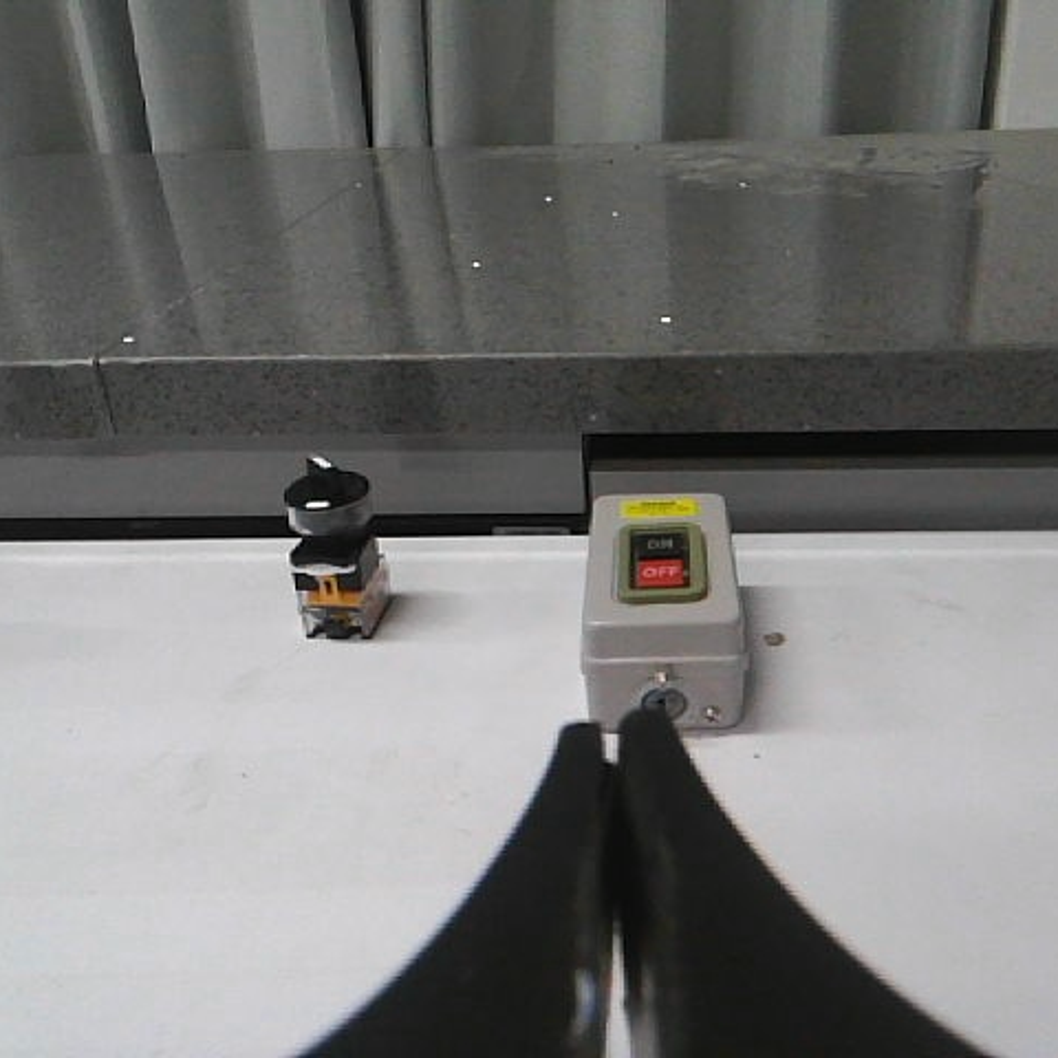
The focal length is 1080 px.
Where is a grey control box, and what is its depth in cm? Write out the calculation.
Position in the image: (664, 618)
Edge pixels: (585, 611), (741, 611)
Span in pixels = 741 − 585 = 156 px
True span ≈ 5.5 cm
Depth = focal length × true span / span in pixels = 1080 × 5.5 / 156 = 38.1 cm
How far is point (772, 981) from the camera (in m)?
0.067
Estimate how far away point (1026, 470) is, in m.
0.513
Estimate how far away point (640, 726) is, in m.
0.109
